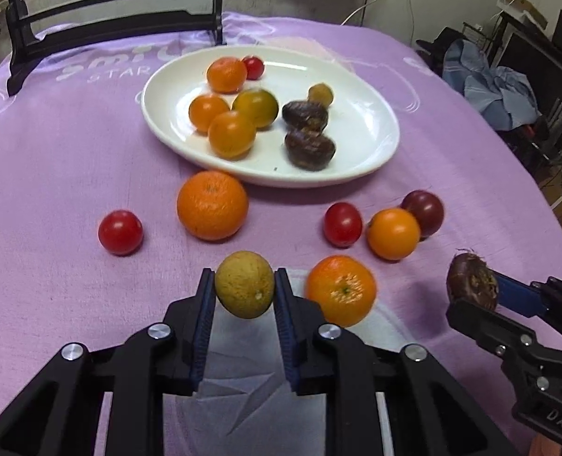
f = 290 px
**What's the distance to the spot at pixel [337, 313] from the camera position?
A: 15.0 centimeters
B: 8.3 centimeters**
A

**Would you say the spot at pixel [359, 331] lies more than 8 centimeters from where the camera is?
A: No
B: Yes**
B

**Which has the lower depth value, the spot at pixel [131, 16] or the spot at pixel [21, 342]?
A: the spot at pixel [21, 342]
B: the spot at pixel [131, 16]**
A

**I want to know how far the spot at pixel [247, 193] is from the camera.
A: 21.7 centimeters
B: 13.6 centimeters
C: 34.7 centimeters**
A

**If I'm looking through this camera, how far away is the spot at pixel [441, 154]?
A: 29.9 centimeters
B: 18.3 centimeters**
A

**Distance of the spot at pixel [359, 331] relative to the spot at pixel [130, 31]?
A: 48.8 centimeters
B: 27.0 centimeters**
A

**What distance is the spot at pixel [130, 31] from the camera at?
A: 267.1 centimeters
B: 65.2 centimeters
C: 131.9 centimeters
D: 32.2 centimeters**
D

